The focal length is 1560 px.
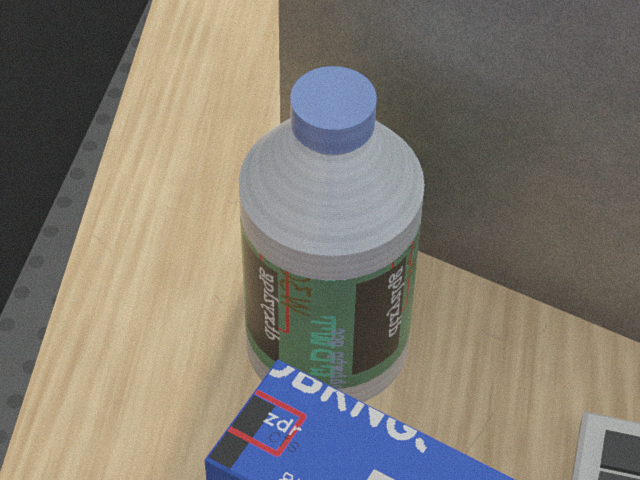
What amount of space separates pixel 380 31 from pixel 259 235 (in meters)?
0.10

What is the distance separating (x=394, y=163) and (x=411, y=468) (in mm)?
172

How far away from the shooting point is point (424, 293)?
2.218 feet

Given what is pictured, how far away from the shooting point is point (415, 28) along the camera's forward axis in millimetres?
588

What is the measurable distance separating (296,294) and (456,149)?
98mm

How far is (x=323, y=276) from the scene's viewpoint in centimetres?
56.7

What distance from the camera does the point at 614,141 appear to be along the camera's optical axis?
0.58 m

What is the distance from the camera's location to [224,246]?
0.69 metres

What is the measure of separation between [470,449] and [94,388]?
15.7cm

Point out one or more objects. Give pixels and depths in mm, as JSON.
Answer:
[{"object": "bottle", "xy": [331, 238], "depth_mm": 555}]

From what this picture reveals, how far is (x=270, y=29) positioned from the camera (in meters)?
0.77

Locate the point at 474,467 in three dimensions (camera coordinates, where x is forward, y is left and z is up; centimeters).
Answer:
(41.6, -4.1, -6.1)

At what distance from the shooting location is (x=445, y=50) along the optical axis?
0.59 m

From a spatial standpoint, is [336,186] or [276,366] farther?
[336,186]

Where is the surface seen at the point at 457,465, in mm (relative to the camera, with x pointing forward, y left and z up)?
(416, -37, -60)

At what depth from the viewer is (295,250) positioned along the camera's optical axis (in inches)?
22.01

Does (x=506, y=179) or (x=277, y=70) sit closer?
(x=506, y=179)

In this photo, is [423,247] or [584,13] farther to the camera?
[423,247]
